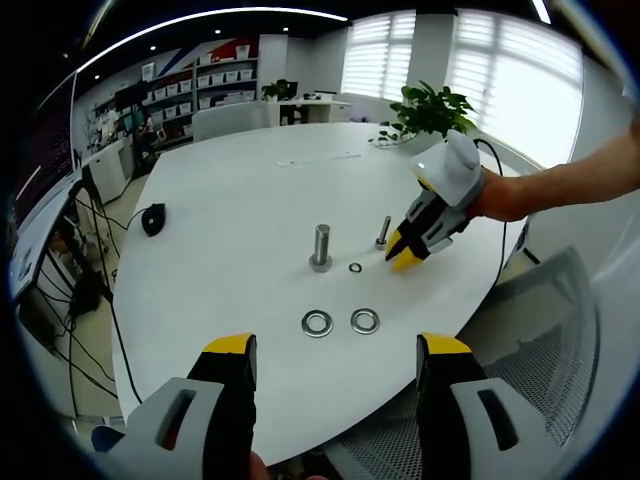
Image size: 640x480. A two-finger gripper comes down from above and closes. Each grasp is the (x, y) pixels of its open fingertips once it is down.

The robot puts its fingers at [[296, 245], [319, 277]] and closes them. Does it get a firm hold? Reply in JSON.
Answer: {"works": false, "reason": "misses"}

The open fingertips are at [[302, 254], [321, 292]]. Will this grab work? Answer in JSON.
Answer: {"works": false, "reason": "misses"}

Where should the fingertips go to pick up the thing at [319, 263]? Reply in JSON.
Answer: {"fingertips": [[313, 239], [331, 253]]}

